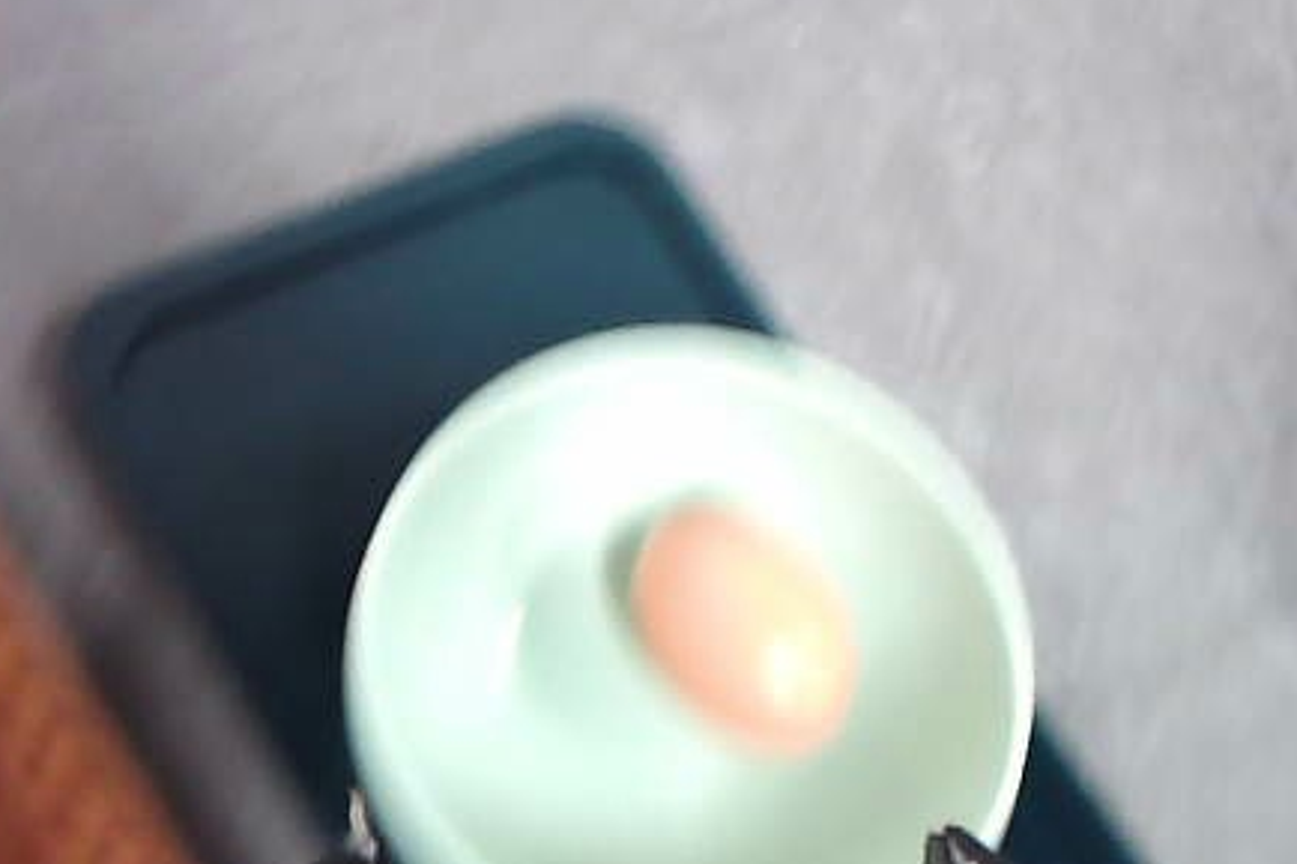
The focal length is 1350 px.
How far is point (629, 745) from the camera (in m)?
0.317
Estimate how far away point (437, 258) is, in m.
0.350
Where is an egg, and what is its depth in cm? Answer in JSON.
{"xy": [739, 623], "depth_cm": 32.2}
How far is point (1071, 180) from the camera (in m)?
0.405
